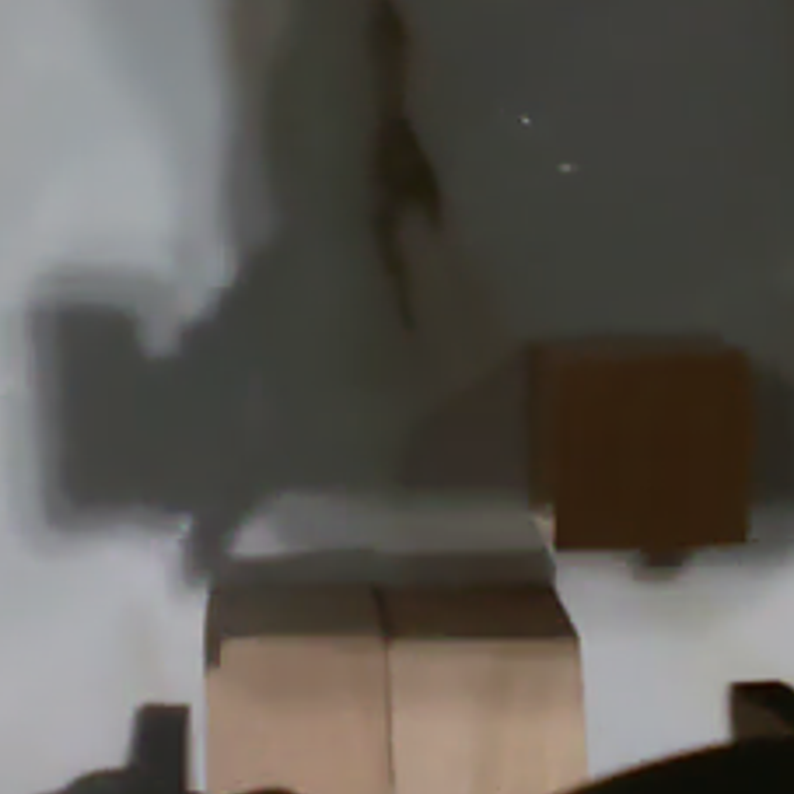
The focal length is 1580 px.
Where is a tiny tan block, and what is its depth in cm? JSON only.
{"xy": [641, 407], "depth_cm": 24.2}
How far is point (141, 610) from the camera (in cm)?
28.1
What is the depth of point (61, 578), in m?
0.281
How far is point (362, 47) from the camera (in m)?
0.268
